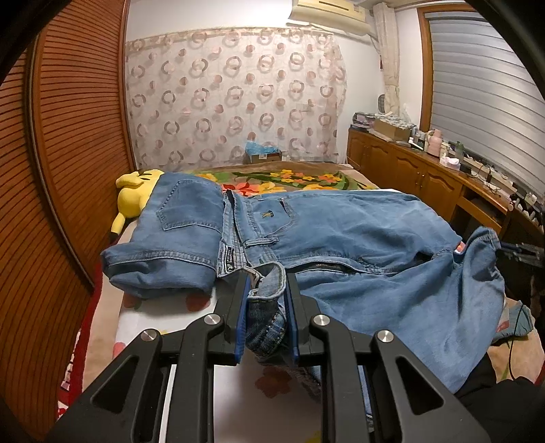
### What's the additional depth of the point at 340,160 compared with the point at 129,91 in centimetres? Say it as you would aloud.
eighty-two centimetres

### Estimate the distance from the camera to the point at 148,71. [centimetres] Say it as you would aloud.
one hundred twenty-six centimetres

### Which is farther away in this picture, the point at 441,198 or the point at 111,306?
the point at 441,198

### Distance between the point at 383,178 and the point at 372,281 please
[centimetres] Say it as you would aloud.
one hundred seventy-two centimetres

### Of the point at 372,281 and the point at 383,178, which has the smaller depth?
the point at 372,281

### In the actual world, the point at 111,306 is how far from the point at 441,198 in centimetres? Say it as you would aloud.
one hundred seventy-five centimetres

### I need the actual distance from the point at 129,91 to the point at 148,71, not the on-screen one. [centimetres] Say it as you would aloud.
twenty-five centimetres

